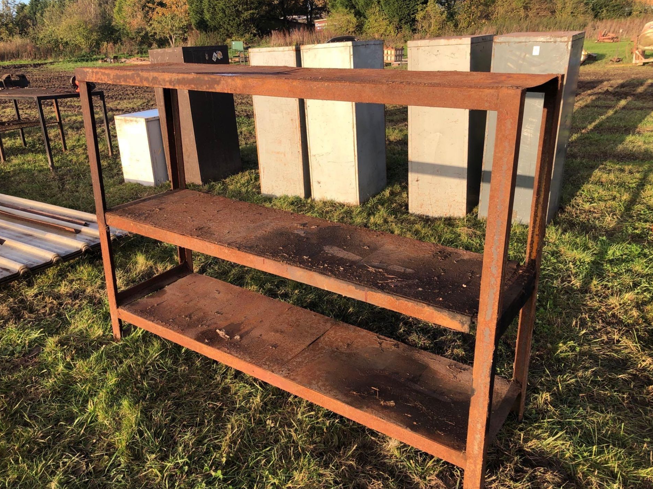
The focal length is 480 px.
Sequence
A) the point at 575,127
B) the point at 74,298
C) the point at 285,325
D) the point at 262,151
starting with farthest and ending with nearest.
1. the point at 575,127
2. the point at 262,151
3. the point at 74,298
4. the point at 285,325

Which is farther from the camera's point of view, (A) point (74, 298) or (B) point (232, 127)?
(B) point (232, 127)

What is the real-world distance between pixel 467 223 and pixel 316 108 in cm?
196

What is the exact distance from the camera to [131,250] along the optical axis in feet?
14.1

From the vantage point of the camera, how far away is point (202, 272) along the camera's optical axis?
3.95 m

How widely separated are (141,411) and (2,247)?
8.22 feet

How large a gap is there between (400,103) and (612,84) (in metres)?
12.9

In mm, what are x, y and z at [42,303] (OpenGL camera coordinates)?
(-2069, -431, -3510)

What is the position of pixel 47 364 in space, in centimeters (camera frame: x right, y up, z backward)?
(-165, -71, -286)

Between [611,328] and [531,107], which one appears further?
[531,107]

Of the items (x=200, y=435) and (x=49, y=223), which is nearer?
(x=200, y=435)

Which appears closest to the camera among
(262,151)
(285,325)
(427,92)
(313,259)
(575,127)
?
(427,92)

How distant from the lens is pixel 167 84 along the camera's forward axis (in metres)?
2.22

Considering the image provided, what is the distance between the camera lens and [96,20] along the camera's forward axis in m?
39.7

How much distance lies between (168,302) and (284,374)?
1.12 metres

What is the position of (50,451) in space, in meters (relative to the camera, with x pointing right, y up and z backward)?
(-1.30, -0.98, -2.28)

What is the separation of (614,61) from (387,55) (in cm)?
856

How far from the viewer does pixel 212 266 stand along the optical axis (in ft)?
13.1

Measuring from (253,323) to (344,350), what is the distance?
1.86 ft

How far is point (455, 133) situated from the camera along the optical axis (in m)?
4.56

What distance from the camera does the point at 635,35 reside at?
64.6 feet

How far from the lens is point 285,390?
7.52 feet

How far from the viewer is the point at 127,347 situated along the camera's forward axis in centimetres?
302
